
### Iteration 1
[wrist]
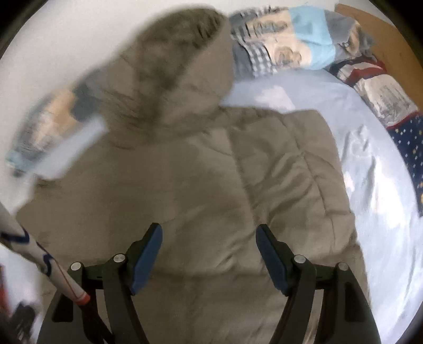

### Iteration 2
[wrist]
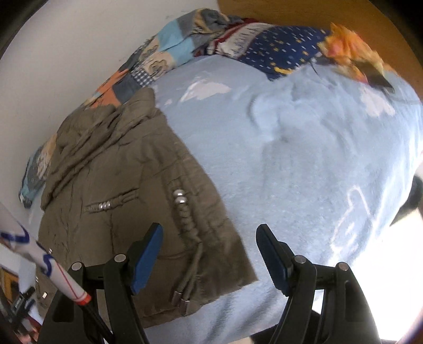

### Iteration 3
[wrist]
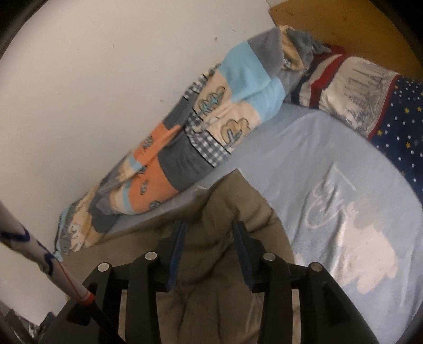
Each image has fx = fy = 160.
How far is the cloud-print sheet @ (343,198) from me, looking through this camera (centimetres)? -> about 20.4 centimeters
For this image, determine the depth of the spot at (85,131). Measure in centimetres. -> about 75.2 centimeters
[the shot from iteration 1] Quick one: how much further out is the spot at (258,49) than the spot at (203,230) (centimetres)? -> about 14.9 centimeters
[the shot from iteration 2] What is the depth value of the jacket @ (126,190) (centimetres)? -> about 20.0 centimeters
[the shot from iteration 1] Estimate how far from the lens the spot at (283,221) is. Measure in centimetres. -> about 14.0 centimeters
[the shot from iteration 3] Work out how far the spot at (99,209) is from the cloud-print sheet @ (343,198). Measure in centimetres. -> about 74.4 centimeters
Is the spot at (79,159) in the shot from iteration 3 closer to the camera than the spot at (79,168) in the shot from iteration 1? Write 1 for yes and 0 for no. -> 0
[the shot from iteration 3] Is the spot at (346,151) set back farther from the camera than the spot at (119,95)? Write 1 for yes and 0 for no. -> 0
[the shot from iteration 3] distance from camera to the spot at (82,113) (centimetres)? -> about 68.5 centimeters
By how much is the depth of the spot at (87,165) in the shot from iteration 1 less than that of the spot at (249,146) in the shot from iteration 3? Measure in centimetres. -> 20.7 centimeters
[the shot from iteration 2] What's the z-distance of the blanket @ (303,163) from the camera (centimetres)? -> about 17.4 centimeters
